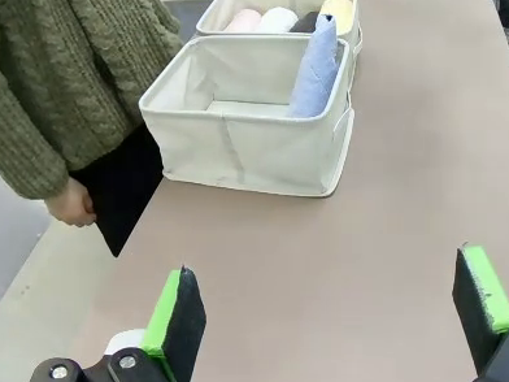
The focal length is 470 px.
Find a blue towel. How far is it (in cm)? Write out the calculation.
Position in the image: (318, 68)
Endpoints: (302, 63), (336, 74)
Apparent span = √((336 − 302)² + (74 − 63)²) = 36 px
True span ≈ 5.3 cm
Distance = focal length × true span / apparent span = 470 × 5.3 / 36 = 69.2 cm
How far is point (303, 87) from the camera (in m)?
0.677
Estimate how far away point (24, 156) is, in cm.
58.7
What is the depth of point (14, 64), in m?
0.599
